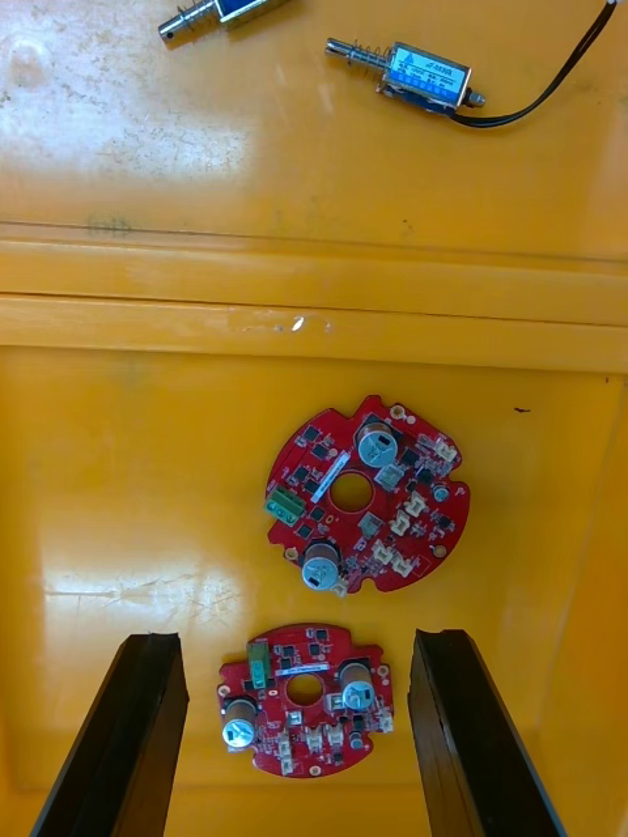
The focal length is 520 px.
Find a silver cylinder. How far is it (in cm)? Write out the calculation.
Pixel: (356, 684)
Endpoints: (342, 689), (372, 684)
Apparent size = √((372 − 342)² + (689 − 684)²) = 30 px
True size ≈ 1.5 cm
Distance = focal length × true size / apparent size = 520 × 1.5 / 30 = 26.0 cm
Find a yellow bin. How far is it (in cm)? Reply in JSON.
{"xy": [170, 277], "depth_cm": 15.0}
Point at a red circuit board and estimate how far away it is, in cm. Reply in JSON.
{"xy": [340, 736], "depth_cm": 27.2}
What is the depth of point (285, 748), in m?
0.27
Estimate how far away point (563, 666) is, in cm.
27.7
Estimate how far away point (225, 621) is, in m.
0.26
